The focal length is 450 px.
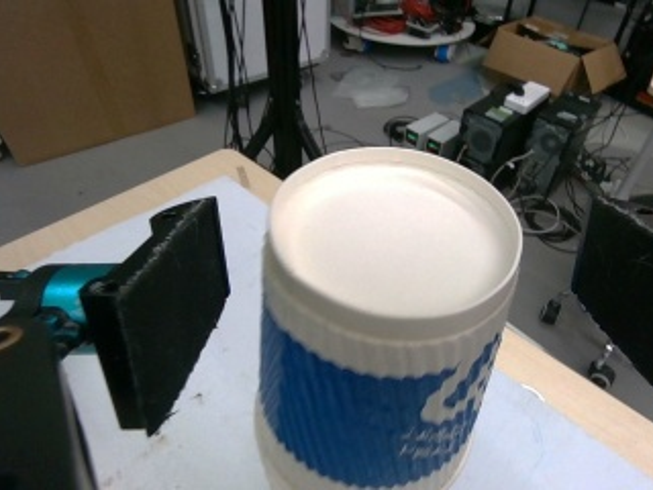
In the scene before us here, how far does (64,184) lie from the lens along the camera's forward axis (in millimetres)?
1736

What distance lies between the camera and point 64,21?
5.328ft

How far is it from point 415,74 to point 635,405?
6.922ft

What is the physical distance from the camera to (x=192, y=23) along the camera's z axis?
192.9cm

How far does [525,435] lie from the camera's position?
43.1 cm

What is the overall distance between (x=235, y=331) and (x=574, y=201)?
1.680m

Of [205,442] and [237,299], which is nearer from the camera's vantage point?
[205,442]

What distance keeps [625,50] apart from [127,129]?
253.0 cm

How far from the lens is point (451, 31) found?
9.146ft

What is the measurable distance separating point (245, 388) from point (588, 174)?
188.3cm

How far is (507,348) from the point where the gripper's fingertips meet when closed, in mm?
467

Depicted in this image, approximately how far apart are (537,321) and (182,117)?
1732 millimetres

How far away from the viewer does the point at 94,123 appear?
1.871 meters

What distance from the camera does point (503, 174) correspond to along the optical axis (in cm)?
165.0

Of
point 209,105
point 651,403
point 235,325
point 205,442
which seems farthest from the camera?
point 209,105

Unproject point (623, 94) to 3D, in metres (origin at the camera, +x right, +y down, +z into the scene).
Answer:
(1.682, -0.852, 2.361)

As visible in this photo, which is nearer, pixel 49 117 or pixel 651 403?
pixel 651 403

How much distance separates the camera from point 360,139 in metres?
2.074

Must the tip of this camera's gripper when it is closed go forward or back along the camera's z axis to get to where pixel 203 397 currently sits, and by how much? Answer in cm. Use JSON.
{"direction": "forward", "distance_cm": 35.6}

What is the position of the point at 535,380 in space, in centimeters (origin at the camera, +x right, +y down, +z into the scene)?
(23.6, 15.4, 48.1)

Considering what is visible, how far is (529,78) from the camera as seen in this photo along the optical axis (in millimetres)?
2265

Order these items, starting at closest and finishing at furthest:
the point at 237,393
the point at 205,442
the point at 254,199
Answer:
the point at 205,442 < the point at 237,393 < the point at 254,199

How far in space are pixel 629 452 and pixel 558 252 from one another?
1250 millimetres

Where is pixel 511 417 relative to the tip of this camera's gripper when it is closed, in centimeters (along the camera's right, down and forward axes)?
(17.4, 17.4, 33.5)

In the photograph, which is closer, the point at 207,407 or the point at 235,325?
the point at 207,407

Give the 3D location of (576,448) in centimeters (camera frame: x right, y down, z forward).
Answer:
(25.0, 20.3, 42.1)

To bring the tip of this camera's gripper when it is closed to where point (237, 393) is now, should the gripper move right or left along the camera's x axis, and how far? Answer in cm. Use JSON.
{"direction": "left", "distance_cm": 11.0}
